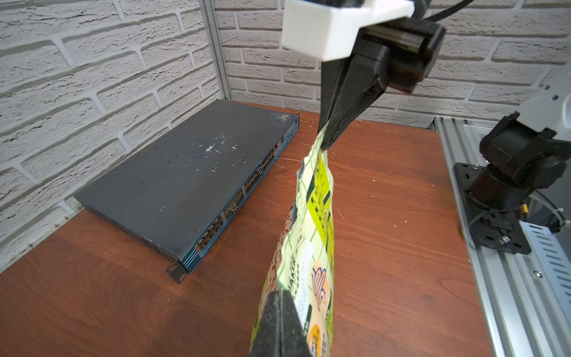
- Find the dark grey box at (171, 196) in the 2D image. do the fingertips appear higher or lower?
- Lower
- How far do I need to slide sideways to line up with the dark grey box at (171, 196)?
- Left: 0.203 metres
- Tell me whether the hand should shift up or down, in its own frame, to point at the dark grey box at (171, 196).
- Down
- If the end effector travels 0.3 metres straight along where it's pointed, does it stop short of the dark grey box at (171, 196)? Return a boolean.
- False
